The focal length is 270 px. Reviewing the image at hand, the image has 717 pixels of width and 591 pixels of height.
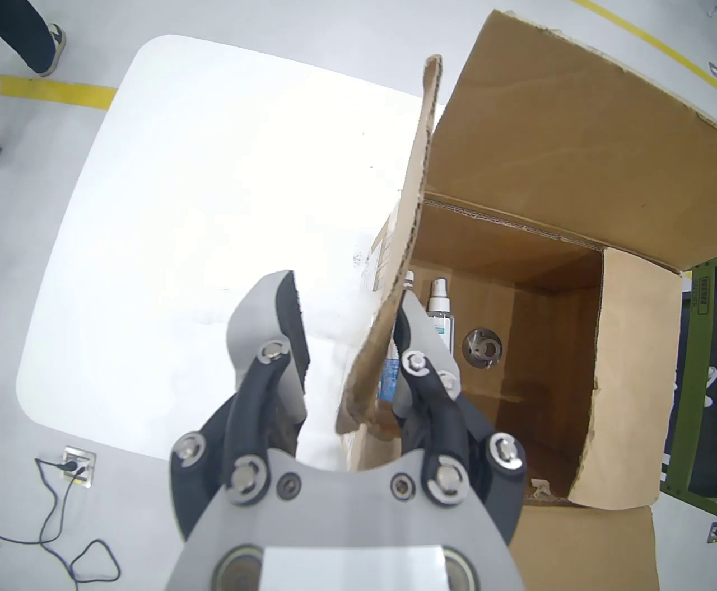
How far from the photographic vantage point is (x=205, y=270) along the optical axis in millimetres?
353

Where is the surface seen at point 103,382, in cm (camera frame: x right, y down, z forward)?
(-31.5, 10.8, 32.5)

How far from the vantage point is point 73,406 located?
1.043ft

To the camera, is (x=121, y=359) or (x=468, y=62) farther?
(x=121, y=359)

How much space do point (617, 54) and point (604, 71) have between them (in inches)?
87.06

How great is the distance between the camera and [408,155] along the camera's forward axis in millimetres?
399

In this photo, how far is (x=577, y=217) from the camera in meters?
0.215

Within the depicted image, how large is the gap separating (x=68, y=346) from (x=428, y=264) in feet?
1.613

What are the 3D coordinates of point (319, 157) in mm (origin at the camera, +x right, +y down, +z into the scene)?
(-44, -204, 384)

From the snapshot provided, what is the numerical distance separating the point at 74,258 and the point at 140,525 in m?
1.002

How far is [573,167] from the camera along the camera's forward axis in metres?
0.174

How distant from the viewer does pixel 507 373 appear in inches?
14.93

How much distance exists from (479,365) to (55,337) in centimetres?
57.0

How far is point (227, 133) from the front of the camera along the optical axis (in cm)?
37.2

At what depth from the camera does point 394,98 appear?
40.6cm

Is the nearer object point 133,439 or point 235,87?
point 133,439

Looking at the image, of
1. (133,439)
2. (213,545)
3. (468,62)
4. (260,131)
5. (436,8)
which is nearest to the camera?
(213,545)

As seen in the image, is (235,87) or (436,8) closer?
(235,87)

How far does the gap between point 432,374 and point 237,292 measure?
324 mm

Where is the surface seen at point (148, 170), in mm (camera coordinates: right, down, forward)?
(-277, -176, 355)

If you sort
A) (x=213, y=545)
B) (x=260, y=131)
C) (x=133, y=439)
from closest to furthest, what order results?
(x=213, y=545)
(x=133, y=439)
(x=260, y=131)

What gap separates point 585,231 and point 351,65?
127.5 cm

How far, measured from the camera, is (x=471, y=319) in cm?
38.2
